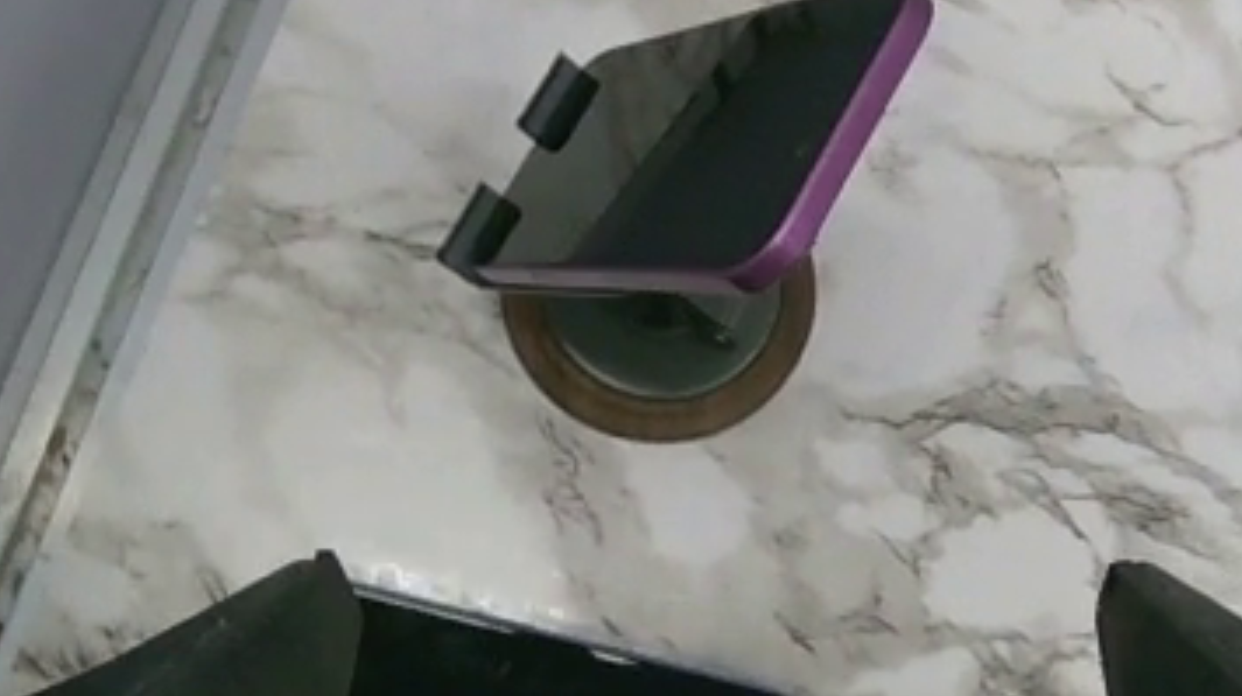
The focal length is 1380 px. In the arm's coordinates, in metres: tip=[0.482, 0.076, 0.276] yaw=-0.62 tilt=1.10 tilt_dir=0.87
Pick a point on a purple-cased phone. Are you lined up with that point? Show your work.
Purple-cased phone: at (708, 148)
Where the gripper would land, going straight down: (628, 681)
Gap right in the picture ≈ 0.010 m
Gap up in the picture ≈ 0.108 m
Picture right, in the arm's axes = (cos(yaw), sin(yaw)) = (cos(-0.62), sin(-0.62)) = (0.814, -0.581)
Picture up, in the arm's axes = (-sin(yaw), cos(yaw)) = (0.581, 0.814)
Move = gap right × picture right + gap up × picture up = 0.010 × (0.814, -0.581) + 0.108 × (0.581, 0.814) = (0.071, 0.082) m
Target = tip + move = (0.482, 0.076) + (0.071, 0.082) = (0.553, 0.158) m
Length of the move = √(0.071² + 0.082²) = 0.108 m
Lined up (within 0.02 m)? 0.108 ≥ 0.02, so no
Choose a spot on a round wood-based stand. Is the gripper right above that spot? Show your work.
Round wood-based stand: at (645, 365)
Where the gripper would land, going straight down: (628, 681)
Gap right in the picture ≈ 0.004 m
Gap up in the picture ≈ 0.090 m
Picture right, in the arm's axes = (cos(yaw), sin(yaw)) = (cos(-0.62), sin(-0.62)) = (0.814, -0.581)
Picture up, in the arm's axes = (-sin(yaw), cos(yaw)) = (0.581, 0.814)
Move = gap right × picture right + gap up × picture up = 0.004 × (0.814, -0.581) + 0.090 × (0.581, 0.814) = (0.056, 0.071) m
Target = tip + move = (0.482, 0.076) + (0.056, 0.071) = (0.538, 0.147) m
Length of the move = √(0.056² + 0.071²) = 0.090 m
Lined up (within 0.02 m)? 0.090 ≥ 0.02, so no
